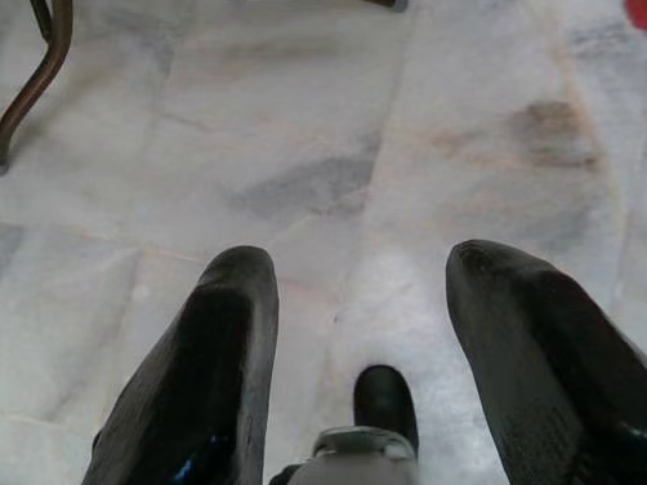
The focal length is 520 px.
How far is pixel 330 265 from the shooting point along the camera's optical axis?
675mm

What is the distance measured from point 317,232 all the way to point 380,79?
0.23m

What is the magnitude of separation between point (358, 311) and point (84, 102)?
1.689 ft

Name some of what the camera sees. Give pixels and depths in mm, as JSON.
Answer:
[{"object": "marble floor", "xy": [282, 98], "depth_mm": 730}]

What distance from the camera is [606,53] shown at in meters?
0.70

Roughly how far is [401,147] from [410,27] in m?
0.18

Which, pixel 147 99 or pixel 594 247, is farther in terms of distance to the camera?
pixel 147 99

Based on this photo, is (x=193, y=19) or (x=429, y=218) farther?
(x=193, y=19)

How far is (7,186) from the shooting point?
759 mm

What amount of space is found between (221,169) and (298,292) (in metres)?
0.20

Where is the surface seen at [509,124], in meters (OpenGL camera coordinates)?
(0.245, 0.155, -0.694)

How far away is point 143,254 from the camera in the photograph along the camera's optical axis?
0.70 metres

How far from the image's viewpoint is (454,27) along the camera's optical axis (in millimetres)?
729

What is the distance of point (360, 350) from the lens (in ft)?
2.14

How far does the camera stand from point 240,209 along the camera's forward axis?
70.1cm

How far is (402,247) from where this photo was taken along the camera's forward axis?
67.2 cm

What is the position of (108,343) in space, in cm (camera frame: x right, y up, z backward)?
(-28.4, -13.4, -68.6)
